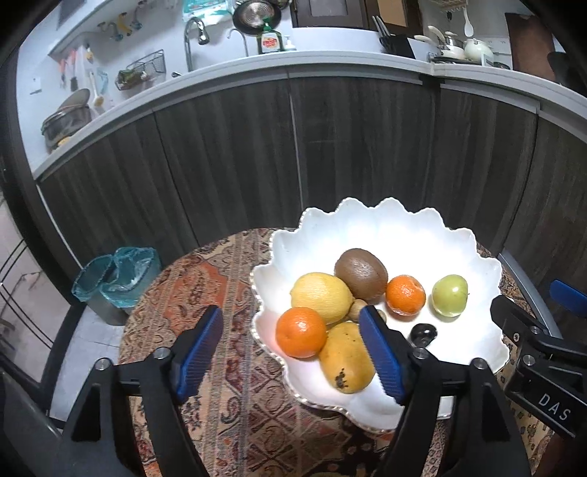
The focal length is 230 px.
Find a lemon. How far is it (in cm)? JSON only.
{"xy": [325, 294], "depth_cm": 20.9}
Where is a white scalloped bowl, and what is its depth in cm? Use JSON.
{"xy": [412, 244], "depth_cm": 28.6}
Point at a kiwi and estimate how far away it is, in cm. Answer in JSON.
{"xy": [357, 267], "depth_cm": 23.2}
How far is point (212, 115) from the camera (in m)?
0.524
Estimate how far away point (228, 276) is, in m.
0.315
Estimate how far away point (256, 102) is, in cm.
51.0
